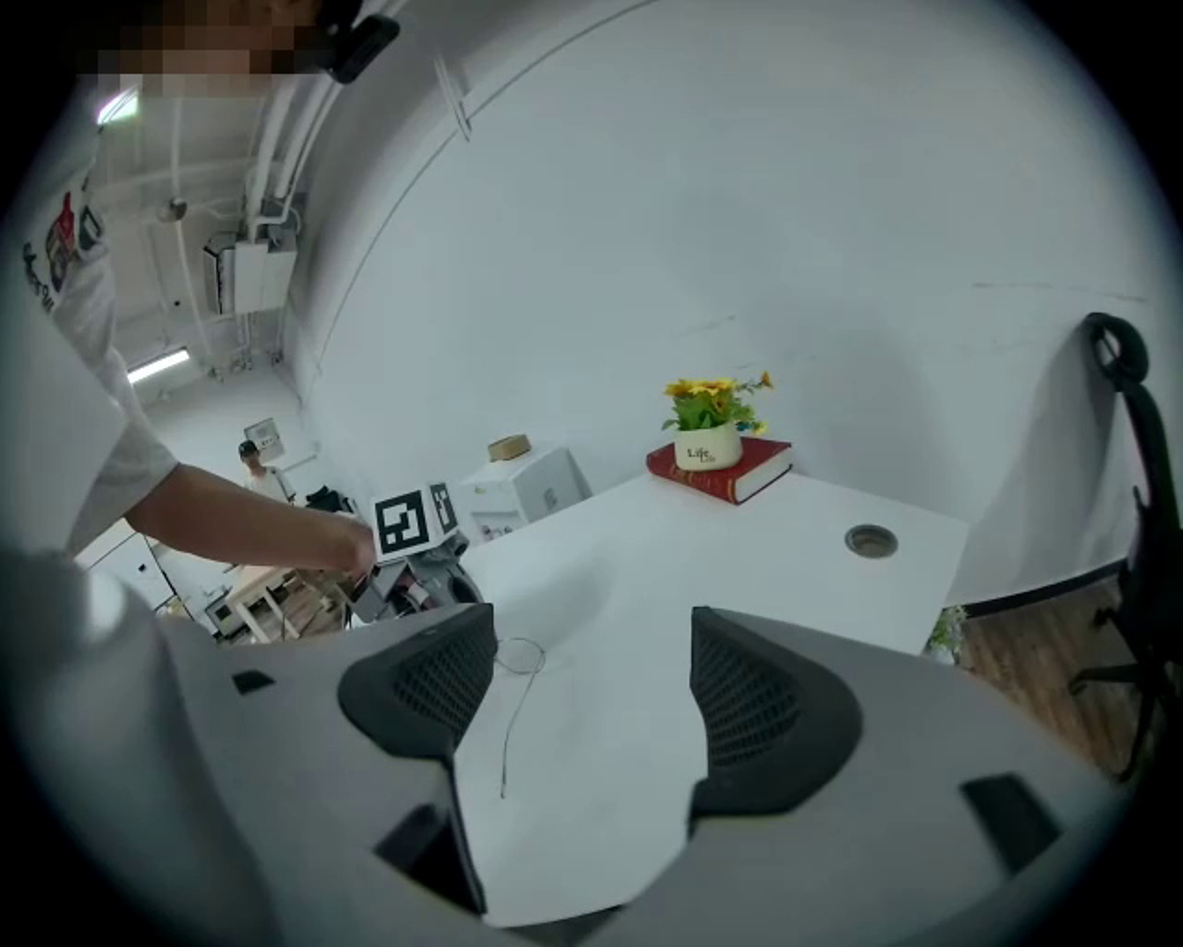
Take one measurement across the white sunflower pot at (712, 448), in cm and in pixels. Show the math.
Real span ≈ 12.5 cm
Edges: (675, 454), (742, 443)
Span in pixels = √((742 - 675)² + (454 - 443)²) = 68 px
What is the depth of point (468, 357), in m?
1.065
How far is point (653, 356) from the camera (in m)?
0.721
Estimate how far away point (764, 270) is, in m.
0.497
